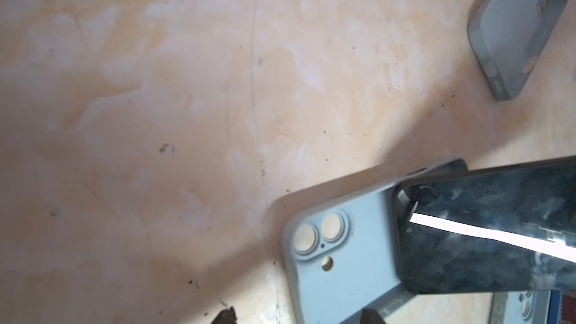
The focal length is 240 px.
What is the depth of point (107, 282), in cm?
9.3
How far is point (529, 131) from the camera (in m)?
0.237
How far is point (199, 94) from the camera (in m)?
0.106
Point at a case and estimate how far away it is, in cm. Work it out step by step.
Pixel: (343, 271)
Opposite edges: (360, 189), (402, 303)
Apparent span = √((402 − 360)² + (303 − 189)²) = 121 px
Real span ≈ 7.8 cm
Distance = focal length × real span ÷ apparent span = 240 × 7.8 ÷ 121 = 15.5 cm
